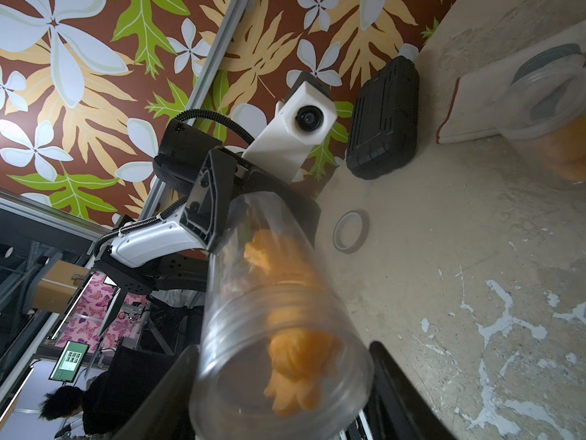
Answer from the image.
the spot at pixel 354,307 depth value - 0.48 m
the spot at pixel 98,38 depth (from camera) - 0.49 m
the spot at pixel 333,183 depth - 0.70 m
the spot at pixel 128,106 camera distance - 0.56 m
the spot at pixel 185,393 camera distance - 0.08 m
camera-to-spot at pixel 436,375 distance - 0.33 m
